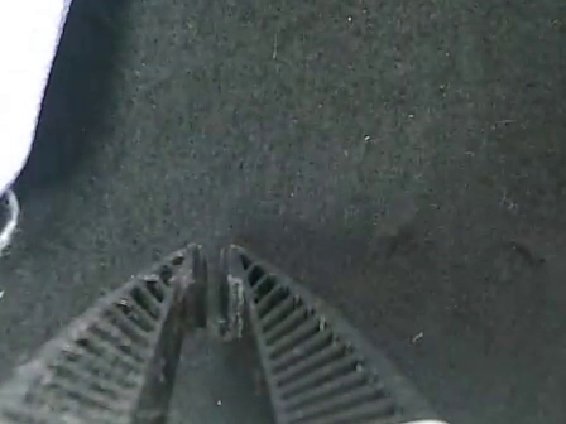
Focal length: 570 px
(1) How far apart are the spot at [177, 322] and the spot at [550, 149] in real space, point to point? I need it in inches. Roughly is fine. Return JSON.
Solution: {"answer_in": 4}
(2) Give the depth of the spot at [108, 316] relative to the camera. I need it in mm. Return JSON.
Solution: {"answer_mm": 107}
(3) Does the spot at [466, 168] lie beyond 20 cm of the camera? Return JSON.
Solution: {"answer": false}
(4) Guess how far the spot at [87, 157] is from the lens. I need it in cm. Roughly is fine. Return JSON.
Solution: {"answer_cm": 15}
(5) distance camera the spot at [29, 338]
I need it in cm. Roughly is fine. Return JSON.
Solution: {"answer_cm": 14}
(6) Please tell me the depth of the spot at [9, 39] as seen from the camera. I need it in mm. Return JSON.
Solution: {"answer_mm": 141}
